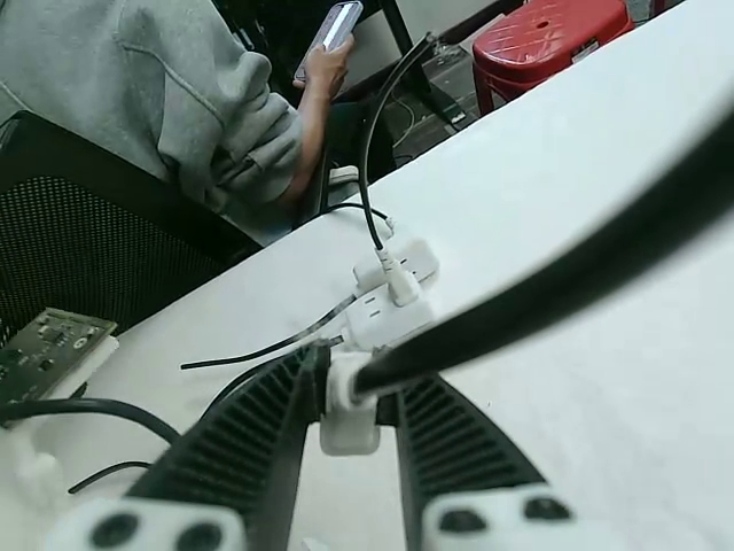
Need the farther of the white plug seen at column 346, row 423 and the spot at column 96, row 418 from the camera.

the spot at column 96, row 418

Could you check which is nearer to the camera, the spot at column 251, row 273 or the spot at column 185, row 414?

the spot at column 185, row 414

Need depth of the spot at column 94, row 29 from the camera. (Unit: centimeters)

42.5 cm

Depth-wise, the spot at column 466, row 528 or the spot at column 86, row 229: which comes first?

the spot at column 466, row 528

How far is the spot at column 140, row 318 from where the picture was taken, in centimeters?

52.5 cm

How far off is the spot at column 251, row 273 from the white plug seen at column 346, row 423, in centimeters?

31.0 cm

